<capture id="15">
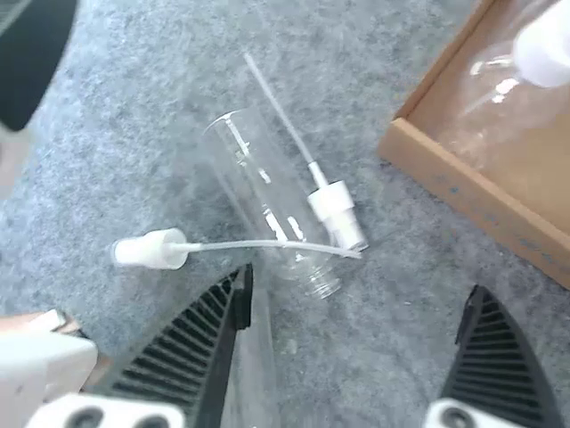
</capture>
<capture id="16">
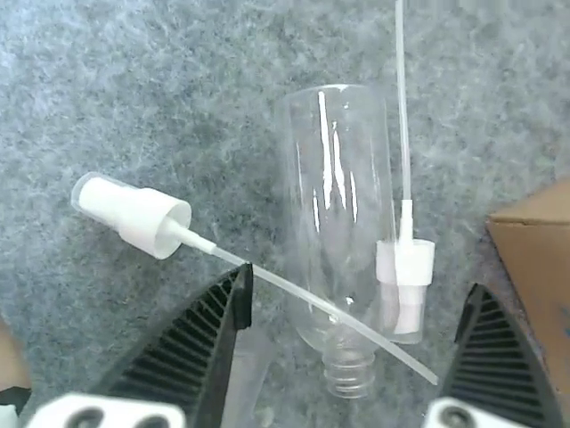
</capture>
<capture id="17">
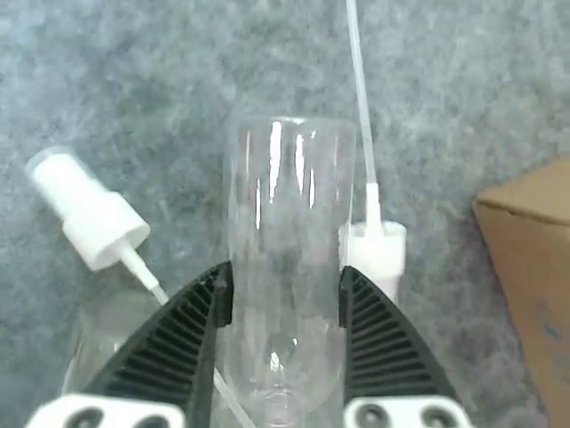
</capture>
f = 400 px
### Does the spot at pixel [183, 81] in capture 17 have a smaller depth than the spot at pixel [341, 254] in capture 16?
yes

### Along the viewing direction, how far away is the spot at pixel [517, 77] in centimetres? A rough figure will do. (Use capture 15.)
around 24 cm

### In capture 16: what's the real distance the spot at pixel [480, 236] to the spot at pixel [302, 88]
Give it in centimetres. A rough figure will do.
around 10 cm

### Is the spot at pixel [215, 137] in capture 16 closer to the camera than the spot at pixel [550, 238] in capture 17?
no

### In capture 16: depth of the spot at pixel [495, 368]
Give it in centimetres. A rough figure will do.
around 9 cm

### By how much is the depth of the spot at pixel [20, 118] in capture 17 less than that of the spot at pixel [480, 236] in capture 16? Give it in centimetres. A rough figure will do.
3 cm

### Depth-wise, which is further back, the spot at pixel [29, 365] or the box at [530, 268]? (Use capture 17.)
the spot at pixel [29, 365]

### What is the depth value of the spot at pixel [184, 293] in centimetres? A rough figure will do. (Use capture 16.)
around 17 cm

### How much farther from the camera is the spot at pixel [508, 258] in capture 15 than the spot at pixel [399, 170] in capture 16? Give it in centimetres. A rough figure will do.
5 cm

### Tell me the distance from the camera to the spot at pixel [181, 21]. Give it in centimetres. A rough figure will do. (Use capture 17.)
around 15 cm

